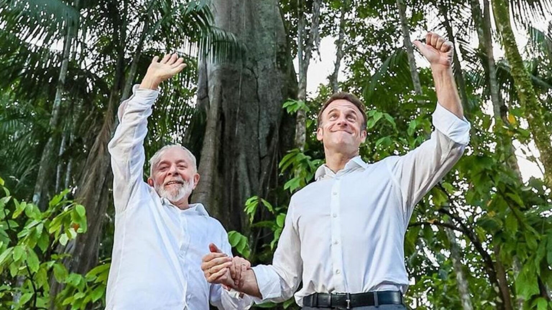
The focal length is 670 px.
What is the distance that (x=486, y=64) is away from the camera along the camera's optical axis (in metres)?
7.08

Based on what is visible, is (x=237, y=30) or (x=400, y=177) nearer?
(x=400, y=177)

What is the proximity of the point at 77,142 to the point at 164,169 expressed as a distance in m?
4.66

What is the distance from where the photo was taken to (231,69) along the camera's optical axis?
21.4 ft

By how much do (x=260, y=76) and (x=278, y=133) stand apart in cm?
70

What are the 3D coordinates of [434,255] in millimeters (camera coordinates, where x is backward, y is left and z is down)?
(-8945, -2107, 1337)

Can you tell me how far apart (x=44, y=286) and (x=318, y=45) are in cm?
558

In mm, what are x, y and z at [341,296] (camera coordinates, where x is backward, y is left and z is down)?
(-2148, -208, 454)

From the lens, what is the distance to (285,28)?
723 cm

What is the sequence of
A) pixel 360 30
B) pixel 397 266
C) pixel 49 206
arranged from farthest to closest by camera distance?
pixel 360 30, pixel 49 206, pixel 397 266

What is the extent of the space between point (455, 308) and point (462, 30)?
308 centimetres

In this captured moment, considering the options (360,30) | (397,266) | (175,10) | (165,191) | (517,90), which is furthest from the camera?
(360,30)

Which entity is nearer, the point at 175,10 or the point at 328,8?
the point at 175,10

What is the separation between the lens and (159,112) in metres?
6.73

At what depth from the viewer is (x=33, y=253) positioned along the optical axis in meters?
3.25

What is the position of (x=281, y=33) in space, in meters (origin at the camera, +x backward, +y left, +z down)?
(-7.01, -0.05, -1.27)

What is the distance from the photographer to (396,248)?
7.34 feet

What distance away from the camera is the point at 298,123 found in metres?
5.43

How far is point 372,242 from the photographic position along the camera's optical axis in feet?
7.30

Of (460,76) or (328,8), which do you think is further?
(328,8)

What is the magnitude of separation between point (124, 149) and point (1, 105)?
791 cm

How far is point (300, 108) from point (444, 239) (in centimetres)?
140

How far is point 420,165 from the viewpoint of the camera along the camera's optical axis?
7.42ft
